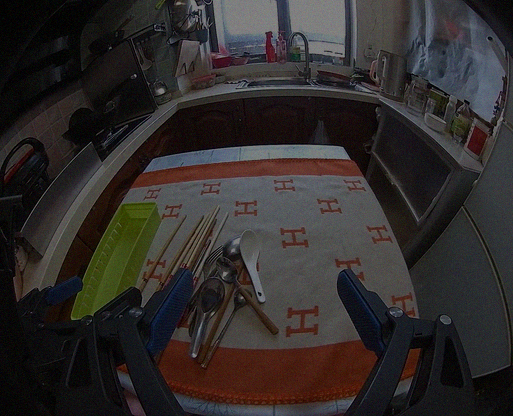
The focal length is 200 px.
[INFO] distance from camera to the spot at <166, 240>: 36.2 cm
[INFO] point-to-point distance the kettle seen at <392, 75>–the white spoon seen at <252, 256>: 118.2 cm
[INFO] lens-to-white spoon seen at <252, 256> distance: 32.7 cm
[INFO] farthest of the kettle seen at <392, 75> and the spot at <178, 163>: the kettle seen at <392, 75>
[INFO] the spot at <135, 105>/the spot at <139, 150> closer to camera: the spot at <139, 150>
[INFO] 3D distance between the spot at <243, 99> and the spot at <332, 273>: 89.9 cm
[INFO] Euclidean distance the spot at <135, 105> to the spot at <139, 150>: 38.5 cm
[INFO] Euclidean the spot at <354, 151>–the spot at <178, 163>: 96.7 cm
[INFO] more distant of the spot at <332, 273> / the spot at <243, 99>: the spot at <243, 99>
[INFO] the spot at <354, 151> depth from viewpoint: 103.5 cm
